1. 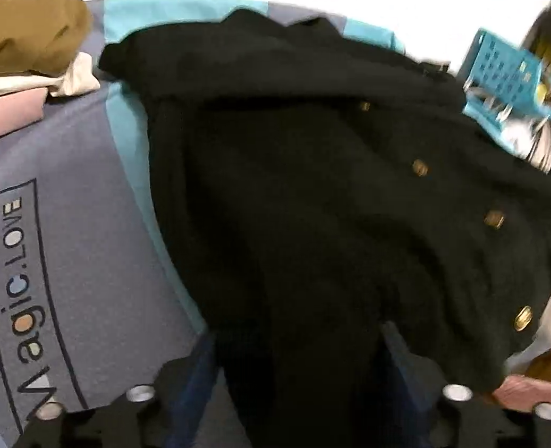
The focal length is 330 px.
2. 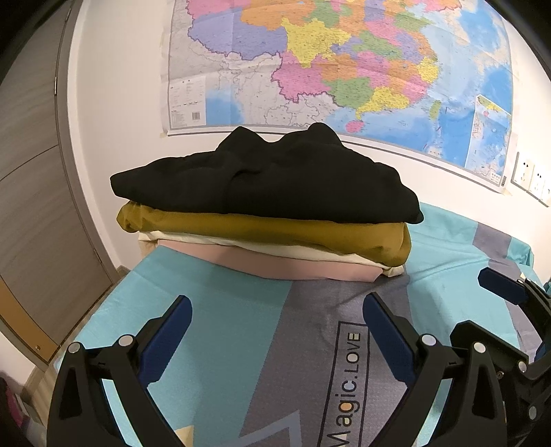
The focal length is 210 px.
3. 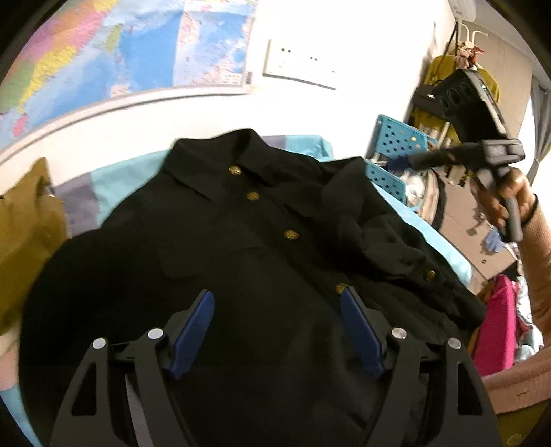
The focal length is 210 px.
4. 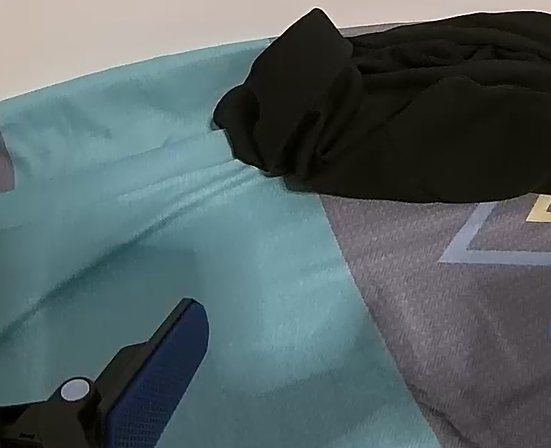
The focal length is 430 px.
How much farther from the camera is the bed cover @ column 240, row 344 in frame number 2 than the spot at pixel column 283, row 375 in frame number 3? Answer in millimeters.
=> 92 mm
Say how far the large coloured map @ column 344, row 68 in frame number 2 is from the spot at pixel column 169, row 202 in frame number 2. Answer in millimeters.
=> 407 mm
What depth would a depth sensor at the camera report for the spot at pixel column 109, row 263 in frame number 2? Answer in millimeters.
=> 1020 mm
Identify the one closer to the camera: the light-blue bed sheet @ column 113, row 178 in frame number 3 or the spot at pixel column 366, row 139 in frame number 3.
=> the light-blue bed sheet @ column 113, row 178 in frame number 3
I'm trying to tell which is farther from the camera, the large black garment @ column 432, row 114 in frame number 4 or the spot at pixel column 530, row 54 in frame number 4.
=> the spot at pixel column 530, row 54 in frame number 4
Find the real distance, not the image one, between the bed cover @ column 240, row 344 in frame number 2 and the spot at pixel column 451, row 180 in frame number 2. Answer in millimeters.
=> 531 mm
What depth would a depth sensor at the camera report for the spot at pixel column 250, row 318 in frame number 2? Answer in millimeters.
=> 245 mm
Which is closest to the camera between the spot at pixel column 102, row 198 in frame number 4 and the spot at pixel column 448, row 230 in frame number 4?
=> the spot at pixel column 448, row 230 in frame number 4
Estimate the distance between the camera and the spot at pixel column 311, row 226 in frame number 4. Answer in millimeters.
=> 232 mm
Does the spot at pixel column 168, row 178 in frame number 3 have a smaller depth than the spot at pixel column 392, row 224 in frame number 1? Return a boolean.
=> false
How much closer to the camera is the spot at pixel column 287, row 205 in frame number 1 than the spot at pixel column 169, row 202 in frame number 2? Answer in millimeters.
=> 85 mm
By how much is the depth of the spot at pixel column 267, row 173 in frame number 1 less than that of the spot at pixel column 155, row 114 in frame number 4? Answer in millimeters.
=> 124 mm
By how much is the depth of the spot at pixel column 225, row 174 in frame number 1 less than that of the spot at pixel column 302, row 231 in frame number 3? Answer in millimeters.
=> 66 mm
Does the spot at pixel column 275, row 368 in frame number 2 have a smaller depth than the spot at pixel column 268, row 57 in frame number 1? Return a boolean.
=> true
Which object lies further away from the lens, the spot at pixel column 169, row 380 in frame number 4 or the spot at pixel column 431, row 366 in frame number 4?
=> the spot at pixel column 431, row 366 in frame number 4
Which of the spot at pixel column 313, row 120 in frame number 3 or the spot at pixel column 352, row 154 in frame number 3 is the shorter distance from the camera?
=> the spot at pixel column 313, row 120 in frame number 3
